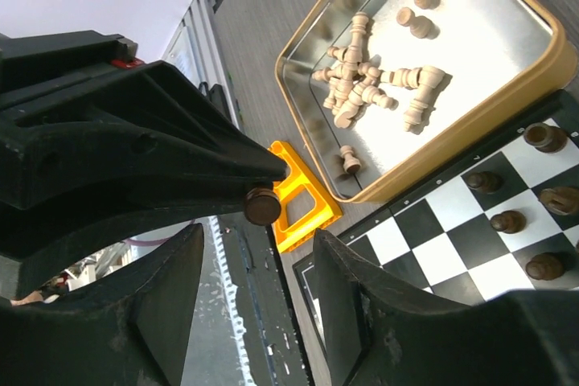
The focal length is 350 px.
Prompt: Which image direction, left or right, takes a centred tool away from the board @ (428, 237)?
Response: Left

Prompt: If the image were cropped to keep only x < width / 2, would the dark pawn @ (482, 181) be cut out?
Response: Yes

Prompt: To look directly at the dark pawn, should a person facing the camera head-on turn right or left?
Response: Left

